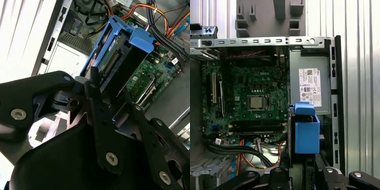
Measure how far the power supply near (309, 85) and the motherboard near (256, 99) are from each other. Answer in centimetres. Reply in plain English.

roughly 19.2 centimetres

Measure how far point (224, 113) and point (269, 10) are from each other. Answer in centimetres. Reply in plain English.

roughly 32.5 centimetres

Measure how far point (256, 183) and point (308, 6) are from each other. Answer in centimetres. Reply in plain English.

roughly 50.8 centimetres

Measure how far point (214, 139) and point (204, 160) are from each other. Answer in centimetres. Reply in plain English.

roughly 6.7 centimetres

